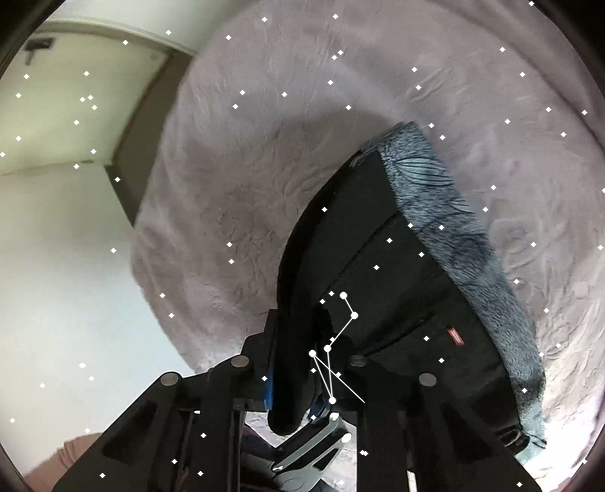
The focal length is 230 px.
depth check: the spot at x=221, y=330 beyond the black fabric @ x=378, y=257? yes
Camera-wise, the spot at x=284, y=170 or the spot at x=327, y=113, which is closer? The spot at x=327, y=113, it seems.
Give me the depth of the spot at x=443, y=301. Close to 5.6 inches.
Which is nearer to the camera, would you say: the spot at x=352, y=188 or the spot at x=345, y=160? It looks like the spot at x=352, y=188 is nearer.
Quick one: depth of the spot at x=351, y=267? It's roughly 5.9 inches from the lens.
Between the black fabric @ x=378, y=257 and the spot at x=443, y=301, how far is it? Straight line: 2.4 inches.
